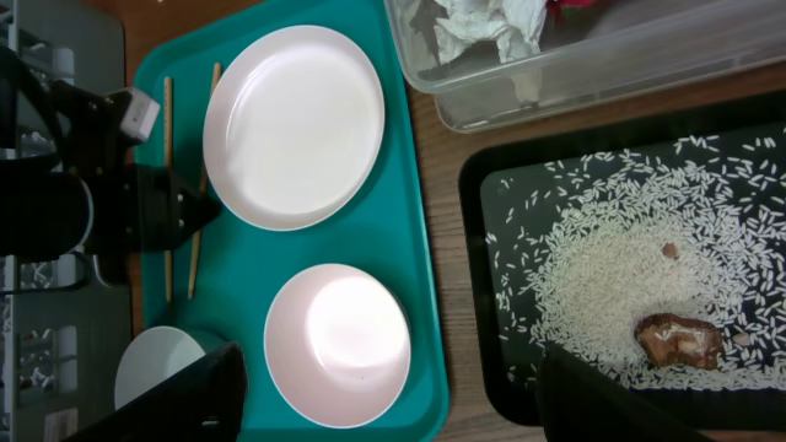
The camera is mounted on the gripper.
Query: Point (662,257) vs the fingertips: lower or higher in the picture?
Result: In the picture, point (662,257) appears higher than the fingertips.
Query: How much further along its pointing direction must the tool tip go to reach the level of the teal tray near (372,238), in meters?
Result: Looks like 0.231 m.
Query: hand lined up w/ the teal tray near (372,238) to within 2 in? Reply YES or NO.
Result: NO
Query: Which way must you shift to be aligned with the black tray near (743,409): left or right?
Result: Looks like right.
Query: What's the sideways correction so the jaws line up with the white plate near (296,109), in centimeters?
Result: Estimate: 8.9 cm to the left.
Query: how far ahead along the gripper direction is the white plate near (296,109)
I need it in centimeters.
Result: Something like 30.7 cm.
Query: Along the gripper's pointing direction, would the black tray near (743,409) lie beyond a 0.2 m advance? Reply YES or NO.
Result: NO
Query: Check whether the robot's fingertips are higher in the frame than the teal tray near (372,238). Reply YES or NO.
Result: NO.
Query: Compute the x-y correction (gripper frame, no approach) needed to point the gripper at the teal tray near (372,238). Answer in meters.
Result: Shift 0.016 m to the left and 0.085 m down.
